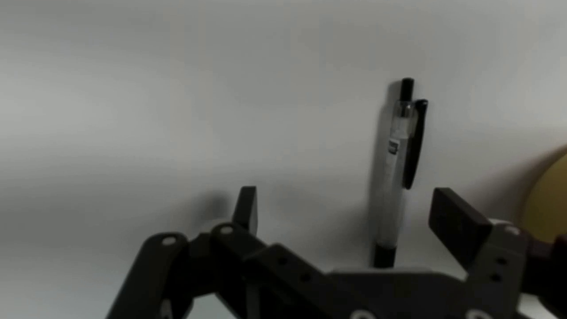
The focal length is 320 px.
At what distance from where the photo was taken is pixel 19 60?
15.2 cm

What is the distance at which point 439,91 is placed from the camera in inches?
6.15

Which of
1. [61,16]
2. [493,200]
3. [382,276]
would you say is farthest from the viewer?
[493,200]

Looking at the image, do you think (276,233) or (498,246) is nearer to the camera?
(498,246)

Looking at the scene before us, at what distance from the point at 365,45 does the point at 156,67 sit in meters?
0.098

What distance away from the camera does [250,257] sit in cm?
9.4

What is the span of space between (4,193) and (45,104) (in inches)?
2.37

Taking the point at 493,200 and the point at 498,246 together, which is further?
the point at 493,200

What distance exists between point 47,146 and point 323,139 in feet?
0.464

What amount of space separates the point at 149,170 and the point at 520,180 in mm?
196

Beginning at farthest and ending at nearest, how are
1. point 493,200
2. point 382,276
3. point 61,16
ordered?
point 493,200 → point 61,16 → point 382,276

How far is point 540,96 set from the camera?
0.514ft

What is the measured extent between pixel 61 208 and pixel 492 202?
0.774 ft

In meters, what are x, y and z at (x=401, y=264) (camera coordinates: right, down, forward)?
(0.068, 0.061, 0.191)

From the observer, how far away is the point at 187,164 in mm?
170

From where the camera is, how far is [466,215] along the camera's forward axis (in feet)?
0.425

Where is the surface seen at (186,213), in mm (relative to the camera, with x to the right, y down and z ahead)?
(-54, 29, 180)

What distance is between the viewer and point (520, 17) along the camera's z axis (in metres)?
0.145

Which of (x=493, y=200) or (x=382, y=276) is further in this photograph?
(x=493, y=200)

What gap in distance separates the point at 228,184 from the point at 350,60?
0.088 m

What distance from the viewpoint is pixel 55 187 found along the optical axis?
0.175 metres

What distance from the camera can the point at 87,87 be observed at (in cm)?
15.7

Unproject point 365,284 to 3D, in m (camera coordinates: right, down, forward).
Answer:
(0.022, 0.035, 0.091)
